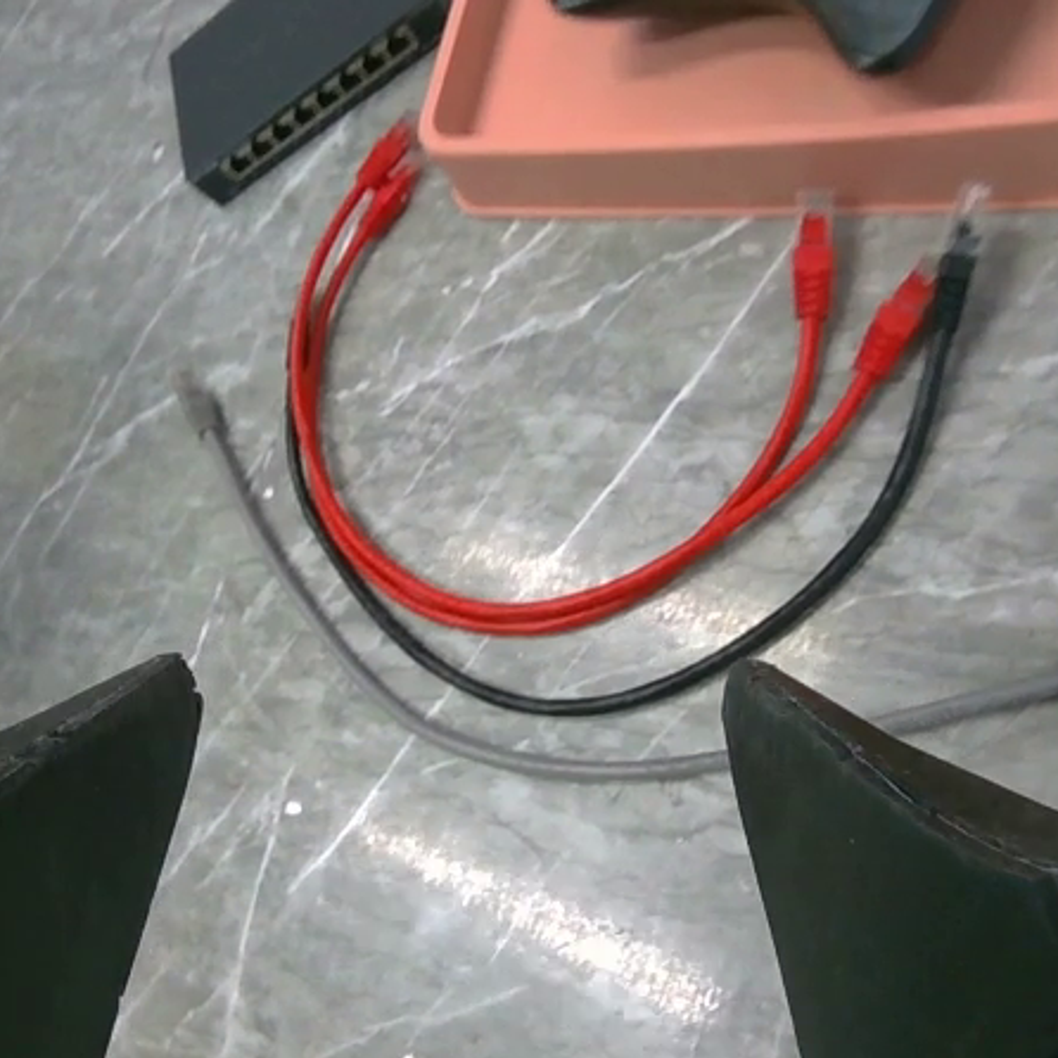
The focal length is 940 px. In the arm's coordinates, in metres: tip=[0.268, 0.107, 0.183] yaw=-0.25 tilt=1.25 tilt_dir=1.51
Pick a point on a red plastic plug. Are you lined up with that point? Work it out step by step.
Red plastic plug: at (817, 207)
Spot straight below the gripper: (759, 774)
Error right in the picture ~ 0.041 m
Error up in the picture ~ 0.185 m
Picture right, in the arm's axes = (cos(yaw), sin(yaw)) = (cos(-0.25), sin(-0.25)) = (0.969, -0.247)
Picture up, in the arm's axes = (-sin(yaw), cos(yaw)) = (0.247, 0.969)
Move = error right * picture right + error up * picture up = 0.041 * (0.969, -0.247) + 0.185 * (0.247, 0.969) = (0.085, 0.169) m
Goal = tip + move = (0.268, 0.107) + (0.085, 0.169) = (0.353, 0.276) m
Length of the move = sqrt(0.085**2 + 0.169**2) = 0.189 m
Lined up (within 0.02 m)? 0.189 >= 0.02, so no
